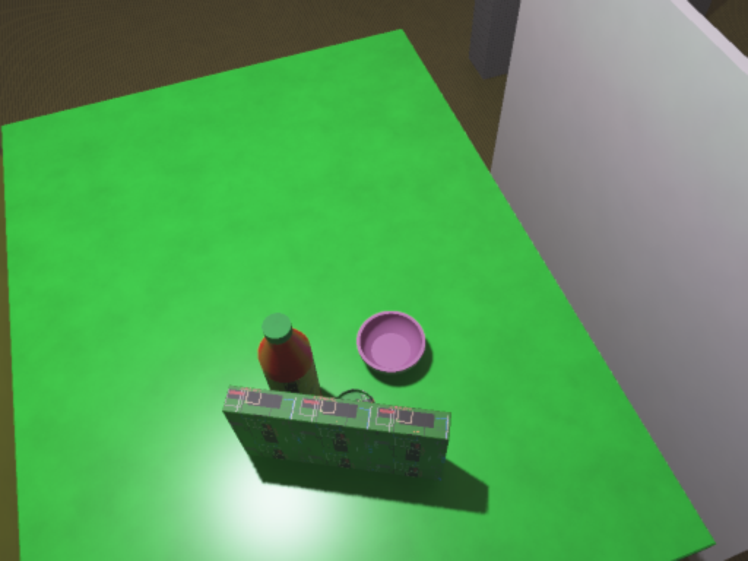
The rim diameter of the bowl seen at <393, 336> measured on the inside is 3.1 inches.
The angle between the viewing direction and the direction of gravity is 34 degrees.
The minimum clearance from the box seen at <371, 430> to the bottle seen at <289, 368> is 0.8 inches.
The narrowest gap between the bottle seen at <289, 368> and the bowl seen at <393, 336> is 2.4 inches.
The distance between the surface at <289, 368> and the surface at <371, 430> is 4.4 inches.
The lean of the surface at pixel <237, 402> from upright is 90 degrees.
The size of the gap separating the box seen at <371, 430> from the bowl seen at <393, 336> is 3.3 inches.
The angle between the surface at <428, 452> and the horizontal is 90 degrees.
